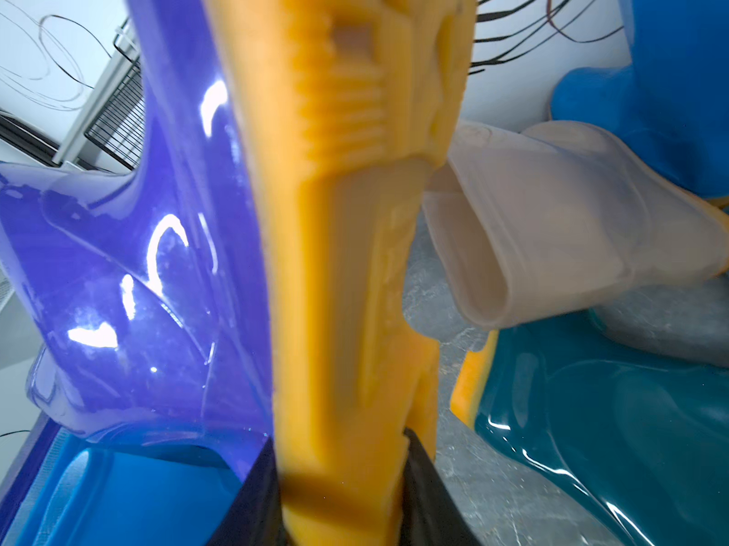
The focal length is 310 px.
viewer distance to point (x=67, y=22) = 17.1 in
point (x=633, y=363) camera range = 10.2 in
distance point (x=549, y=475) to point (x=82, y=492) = 14.4 in
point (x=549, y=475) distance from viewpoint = 10.3 in
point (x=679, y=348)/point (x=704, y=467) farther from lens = Point (x=679, y=348)
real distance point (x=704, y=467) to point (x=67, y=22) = 34.0 in
